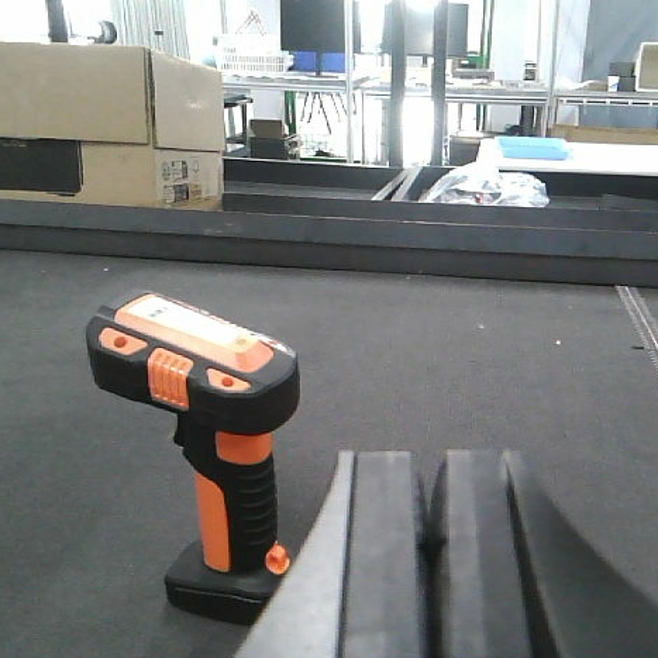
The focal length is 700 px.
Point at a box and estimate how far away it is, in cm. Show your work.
Location: (81, 123)
Edges: (97, 202), (101, 46)
Size in the image = sqrt((101 - 97)**2 + (202 - 46)**2) = 156 px
Real size ~ 21.2 cm
Distance = focal length * real size / size in the image = 700 * 21.2 / 156 = 95.1 cm
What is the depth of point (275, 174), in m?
1.815
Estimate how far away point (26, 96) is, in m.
0.971
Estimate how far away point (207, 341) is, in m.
0.362
